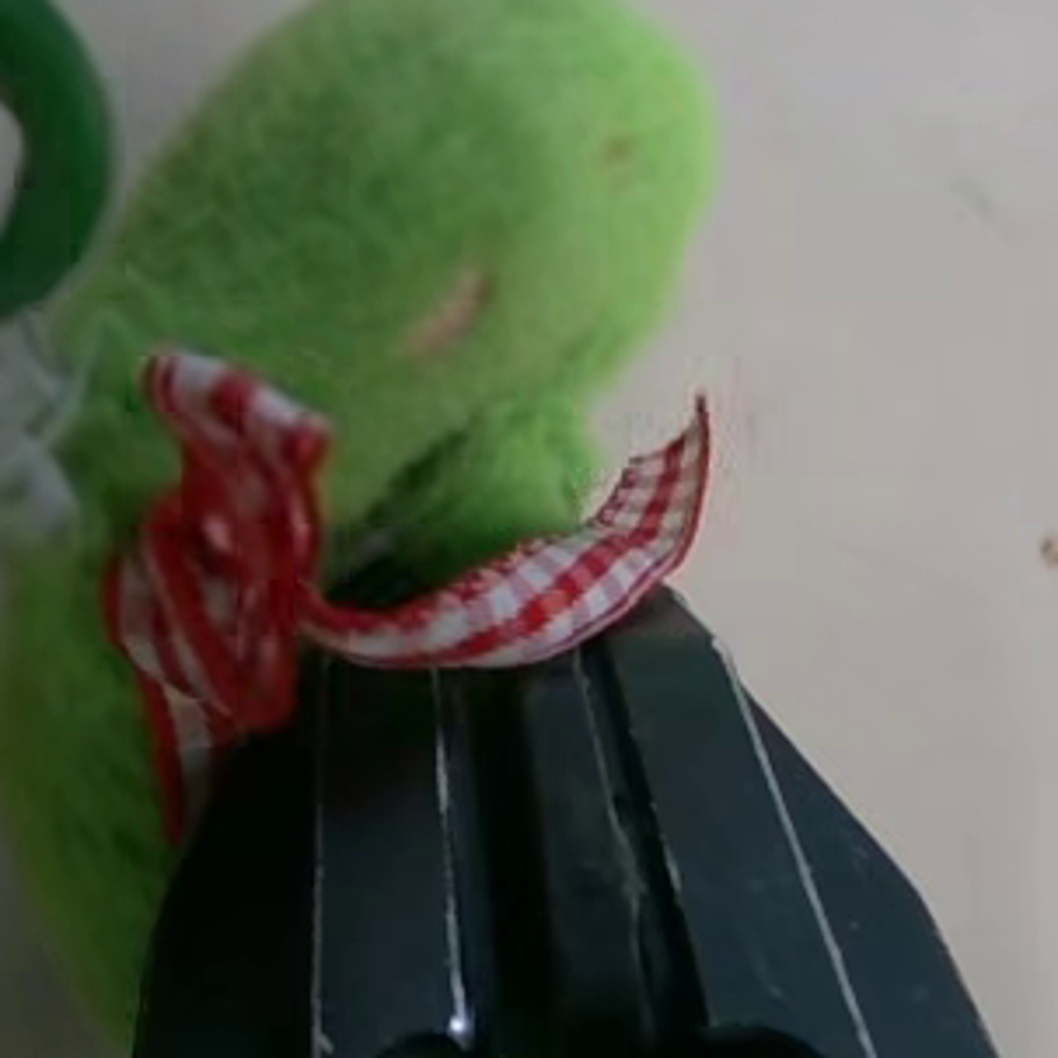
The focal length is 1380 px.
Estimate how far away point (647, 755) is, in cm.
6.6
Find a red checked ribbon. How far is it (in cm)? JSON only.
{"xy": [214, 605], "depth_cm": 7.0}
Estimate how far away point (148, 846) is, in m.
0.073
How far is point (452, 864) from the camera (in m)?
0.062
